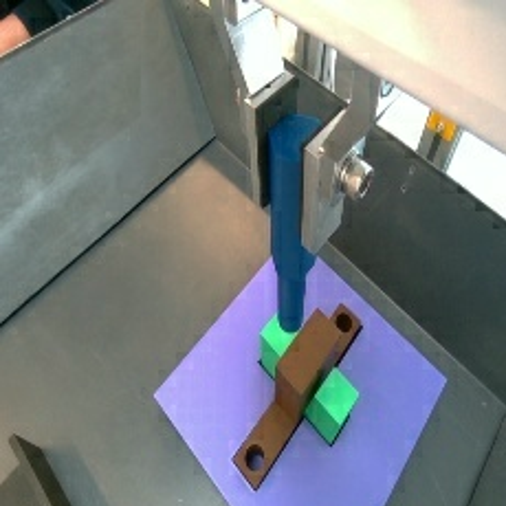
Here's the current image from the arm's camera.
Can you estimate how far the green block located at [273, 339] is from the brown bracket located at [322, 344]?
52 millimetres
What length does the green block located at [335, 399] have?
55 millimetres
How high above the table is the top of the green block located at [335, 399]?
109 millimetres
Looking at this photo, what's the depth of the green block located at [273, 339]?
338 millimetres
